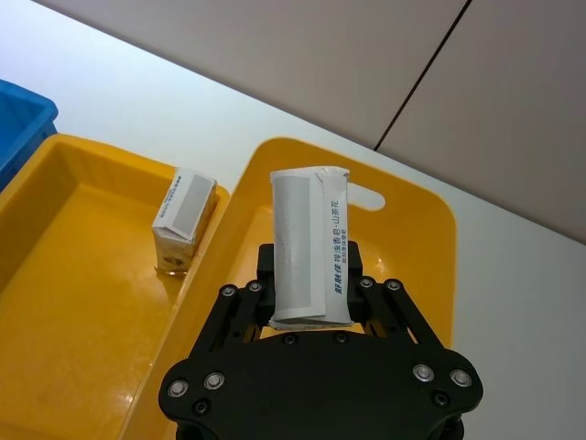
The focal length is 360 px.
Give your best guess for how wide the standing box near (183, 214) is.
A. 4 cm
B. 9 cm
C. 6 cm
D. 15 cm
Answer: A. 4 cm
